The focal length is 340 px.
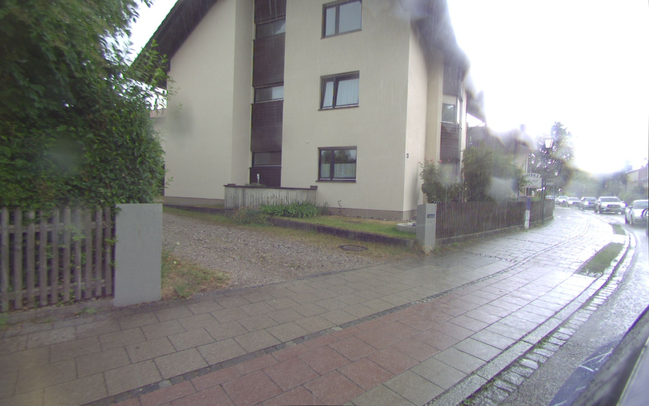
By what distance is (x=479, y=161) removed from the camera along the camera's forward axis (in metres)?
16.3

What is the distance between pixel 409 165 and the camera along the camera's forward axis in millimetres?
13058

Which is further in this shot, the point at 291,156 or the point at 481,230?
the point at 291,156

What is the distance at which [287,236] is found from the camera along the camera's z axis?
907 cm

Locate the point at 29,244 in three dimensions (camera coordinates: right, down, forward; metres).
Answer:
(-2.95, 0.44, 3.41)

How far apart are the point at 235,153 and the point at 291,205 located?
4.48 meters

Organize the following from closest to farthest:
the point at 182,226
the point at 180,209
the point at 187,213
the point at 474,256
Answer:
the point at 474,256 → the point at 182,226 → the point at 187,213 → the point at 180,209

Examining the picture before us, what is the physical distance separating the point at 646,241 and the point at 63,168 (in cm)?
1613

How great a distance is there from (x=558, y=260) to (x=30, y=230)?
910 centimetres

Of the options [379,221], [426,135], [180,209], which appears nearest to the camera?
[379,221]

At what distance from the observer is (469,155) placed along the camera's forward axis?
59.9ft

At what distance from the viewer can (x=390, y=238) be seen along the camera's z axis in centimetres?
835

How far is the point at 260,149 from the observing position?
15.9 m

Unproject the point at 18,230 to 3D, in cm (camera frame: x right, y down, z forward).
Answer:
(-302, 30, 335)

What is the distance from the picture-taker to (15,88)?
3350mm

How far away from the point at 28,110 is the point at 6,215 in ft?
3.43

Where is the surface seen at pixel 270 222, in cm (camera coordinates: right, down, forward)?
(-160, 73, 1073)

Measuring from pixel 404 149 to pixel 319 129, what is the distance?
3.74 m

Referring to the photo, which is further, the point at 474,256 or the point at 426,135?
the point at 426,135

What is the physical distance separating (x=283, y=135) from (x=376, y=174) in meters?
4.70

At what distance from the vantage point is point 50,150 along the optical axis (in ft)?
11.8

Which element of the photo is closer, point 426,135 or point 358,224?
point 358,224

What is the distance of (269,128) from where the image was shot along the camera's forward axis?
50.8 feet
